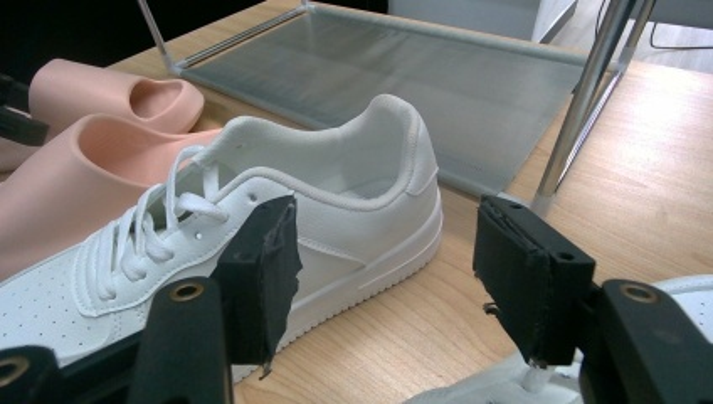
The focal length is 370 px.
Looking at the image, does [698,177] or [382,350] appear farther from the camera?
[698,177]

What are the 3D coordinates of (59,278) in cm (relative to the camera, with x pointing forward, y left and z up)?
(18.4, 15.1, -3.9)

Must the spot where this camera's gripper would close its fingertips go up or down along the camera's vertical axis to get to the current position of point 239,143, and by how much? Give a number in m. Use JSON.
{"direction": "up", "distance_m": 0.038}

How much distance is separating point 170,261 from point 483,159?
250 mm

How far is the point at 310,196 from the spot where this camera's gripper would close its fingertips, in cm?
6.5

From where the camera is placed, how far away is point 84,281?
17.6 cm

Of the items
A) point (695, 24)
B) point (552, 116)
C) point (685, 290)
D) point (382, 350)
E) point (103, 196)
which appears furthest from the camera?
point (695, 24)

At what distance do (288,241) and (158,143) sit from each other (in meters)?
0.27

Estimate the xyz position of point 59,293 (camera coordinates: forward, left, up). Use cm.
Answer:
(17.8, 14.5, -4.5)

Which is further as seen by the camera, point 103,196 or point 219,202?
point 103,196

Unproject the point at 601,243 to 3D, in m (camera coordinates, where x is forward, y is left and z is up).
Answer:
(0.246, -0.166, -0.028)

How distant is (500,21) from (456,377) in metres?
1.79

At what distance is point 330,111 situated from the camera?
15.02 inches

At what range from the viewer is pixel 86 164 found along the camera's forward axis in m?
0.23

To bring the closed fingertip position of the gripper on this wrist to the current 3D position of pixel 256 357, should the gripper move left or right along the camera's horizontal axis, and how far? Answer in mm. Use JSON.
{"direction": "left", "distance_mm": 29}

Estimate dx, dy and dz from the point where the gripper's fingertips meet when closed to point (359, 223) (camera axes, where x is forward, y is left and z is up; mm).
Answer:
(72, 7, -4)

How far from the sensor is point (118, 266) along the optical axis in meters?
0.17

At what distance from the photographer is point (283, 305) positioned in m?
0.09

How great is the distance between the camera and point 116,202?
246mm

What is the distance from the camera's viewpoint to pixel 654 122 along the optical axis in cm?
33.1

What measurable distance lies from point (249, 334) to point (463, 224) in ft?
0.72

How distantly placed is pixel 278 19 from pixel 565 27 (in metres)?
1.97

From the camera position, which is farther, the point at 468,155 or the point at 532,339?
the point at 468,155

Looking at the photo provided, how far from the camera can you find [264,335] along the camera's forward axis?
74 millimetres

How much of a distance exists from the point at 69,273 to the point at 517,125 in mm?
351

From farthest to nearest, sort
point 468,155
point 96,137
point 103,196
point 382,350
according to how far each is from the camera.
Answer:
1. point 468,155
2. point 96,137
3. point 103,196
4. point 382,350

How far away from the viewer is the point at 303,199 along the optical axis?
16.9cm
